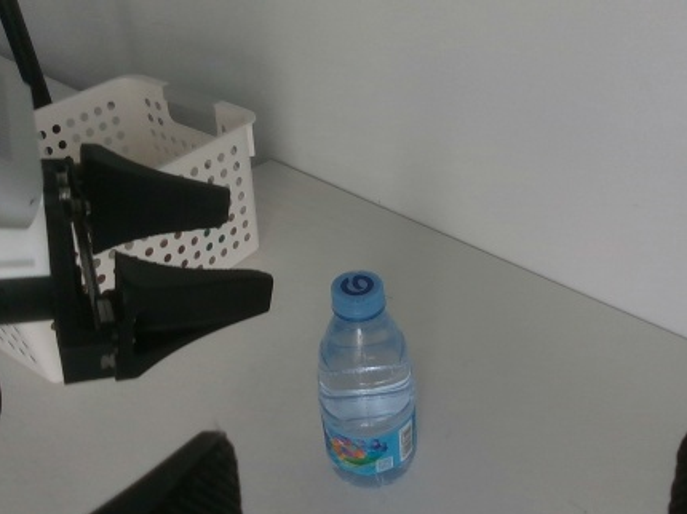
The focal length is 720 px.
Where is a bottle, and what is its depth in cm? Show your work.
Position in the image: (365, 366)
Edge pixels: (318, 379), (412, 379)
Apparent span = 412 - 318 = 94 px
True span ≈ 6.0 cm
Distance = focal length × true span / apparent span = 720 × 6.0 / 94 = 46.0 cm
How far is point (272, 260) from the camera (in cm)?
72.9
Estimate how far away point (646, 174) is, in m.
0.578
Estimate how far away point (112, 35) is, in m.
0.982
